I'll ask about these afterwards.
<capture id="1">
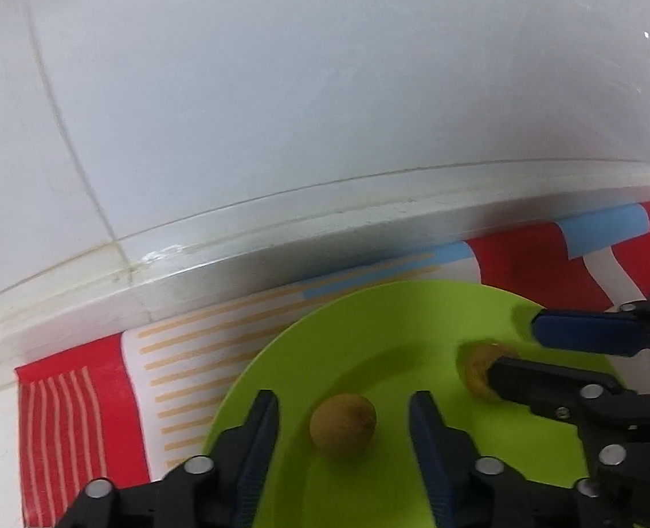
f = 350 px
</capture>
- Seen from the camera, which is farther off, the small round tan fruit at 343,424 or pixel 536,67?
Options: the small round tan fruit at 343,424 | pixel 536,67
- pixel 536,67
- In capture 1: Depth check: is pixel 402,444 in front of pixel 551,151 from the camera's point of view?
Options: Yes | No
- Yes
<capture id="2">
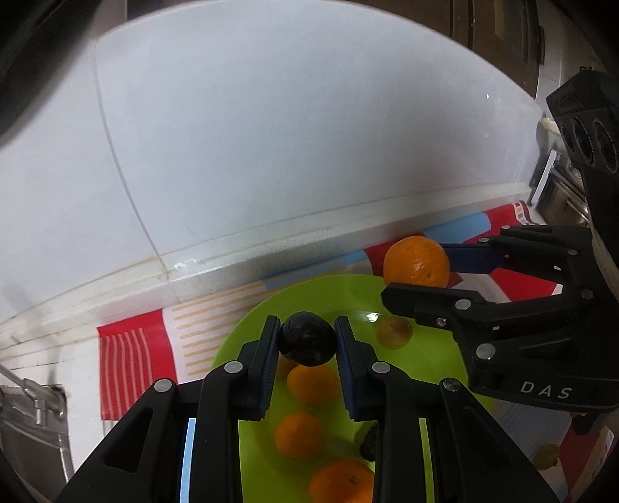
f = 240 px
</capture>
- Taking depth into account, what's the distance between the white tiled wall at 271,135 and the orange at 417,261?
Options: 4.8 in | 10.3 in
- 4.8 in
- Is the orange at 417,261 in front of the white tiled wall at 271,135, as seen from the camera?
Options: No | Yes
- Yes
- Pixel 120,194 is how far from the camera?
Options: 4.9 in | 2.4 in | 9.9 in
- 4.9 in
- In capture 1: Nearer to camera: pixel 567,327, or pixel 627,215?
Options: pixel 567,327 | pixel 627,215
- pixel 567,327
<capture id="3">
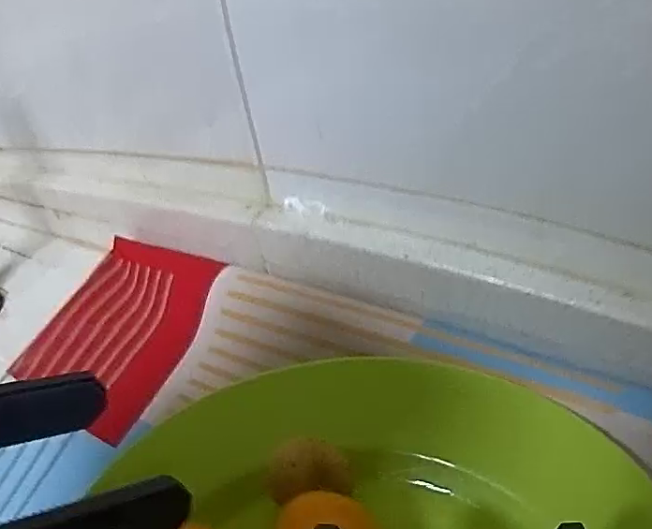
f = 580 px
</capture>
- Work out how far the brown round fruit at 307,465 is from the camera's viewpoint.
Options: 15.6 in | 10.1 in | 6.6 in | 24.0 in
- 6.6 in
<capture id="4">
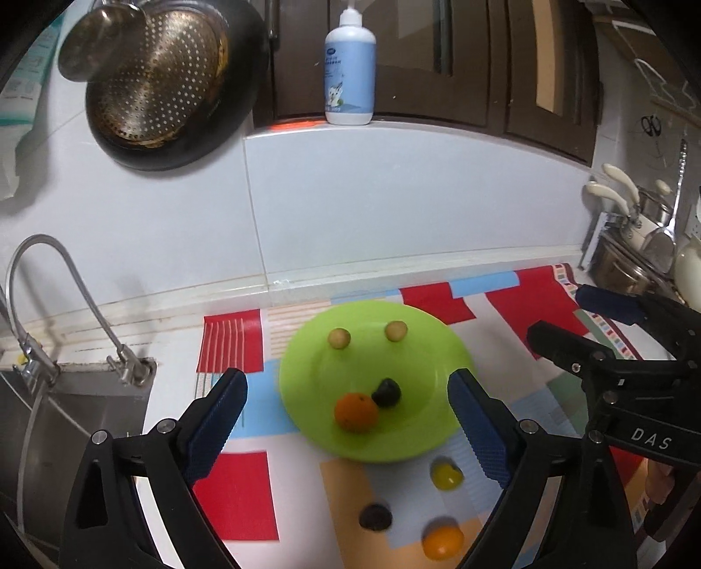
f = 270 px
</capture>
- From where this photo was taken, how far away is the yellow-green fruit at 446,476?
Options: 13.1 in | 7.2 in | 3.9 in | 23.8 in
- 7.2 in
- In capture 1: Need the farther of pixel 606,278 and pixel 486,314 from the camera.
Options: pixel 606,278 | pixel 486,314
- pixel 606,278
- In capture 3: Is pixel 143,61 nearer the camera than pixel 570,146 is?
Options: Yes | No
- No
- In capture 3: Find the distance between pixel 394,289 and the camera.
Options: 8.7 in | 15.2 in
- 8.7 in
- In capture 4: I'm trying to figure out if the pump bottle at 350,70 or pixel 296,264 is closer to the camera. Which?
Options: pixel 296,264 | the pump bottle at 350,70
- the pump bottle at 350,70
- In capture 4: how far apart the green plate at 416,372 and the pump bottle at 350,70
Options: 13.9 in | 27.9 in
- 13.9 in
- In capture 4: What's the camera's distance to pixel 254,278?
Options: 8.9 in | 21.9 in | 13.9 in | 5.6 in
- 13.9 in
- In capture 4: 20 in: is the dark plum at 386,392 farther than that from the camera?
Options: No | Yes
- No
